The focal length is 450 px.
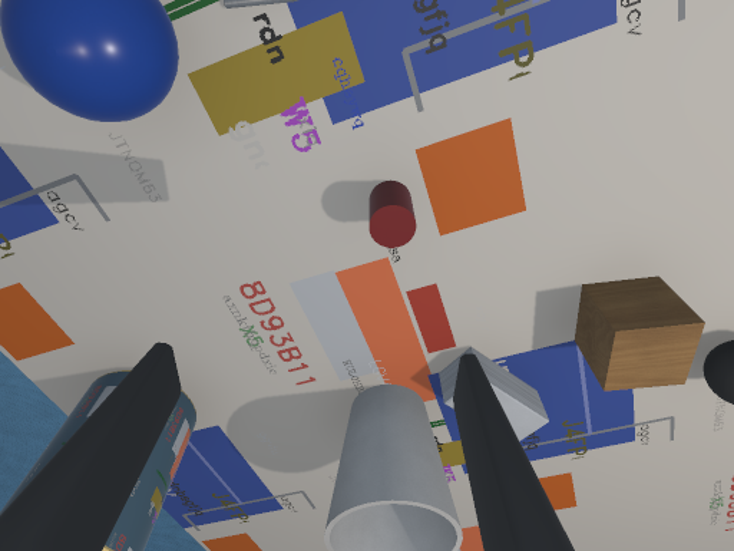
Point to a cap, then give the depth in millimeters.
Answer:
(392, 214), 202 millimeters

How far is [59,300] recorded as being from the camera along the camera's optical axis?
269 millimetres

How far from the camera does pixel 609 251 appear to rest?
247 millimetres

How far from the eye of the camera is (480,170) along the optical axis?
22.3cm

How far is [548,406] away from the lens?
31.4cm

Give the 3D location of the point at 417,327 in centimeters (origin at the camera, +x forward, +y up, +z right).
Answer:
(27.7, -3.2, 3.1)

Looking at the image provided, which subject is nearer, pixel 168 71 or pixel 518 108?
pixel 168 71

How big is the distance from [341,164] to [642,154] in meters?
0.147

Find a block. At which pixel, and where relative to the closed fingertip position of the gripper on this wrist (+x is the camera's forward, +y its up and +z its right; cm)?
(508, 391), offset (16.5, -4.7, 9.8)

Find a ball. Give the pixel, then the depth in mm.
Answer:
(93, 53), 148 mm

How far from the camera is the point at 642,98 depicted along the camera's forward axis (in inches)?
8.05

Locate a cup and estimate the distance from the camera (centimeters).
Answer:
(390, 474), 23.7 centimeters

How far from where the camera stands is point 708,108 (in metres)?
0.207

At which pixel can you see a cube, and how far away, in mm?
(637,333), 224 mm

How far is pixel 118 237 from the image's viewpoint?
0.246 m

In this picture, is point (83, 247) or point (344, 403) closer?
point (83, 247)

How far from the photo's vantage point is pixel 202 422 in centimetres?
32.6

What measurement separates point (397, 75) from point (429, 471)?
0.203m

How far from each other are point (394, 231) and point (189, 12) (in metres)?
0.127

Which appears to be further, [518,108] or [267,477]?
[267,477]

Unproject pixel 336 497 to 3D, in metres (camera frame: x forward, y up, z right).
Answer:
(0.245, -0.121, -0.017)

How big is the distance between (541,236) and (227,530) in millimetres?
370
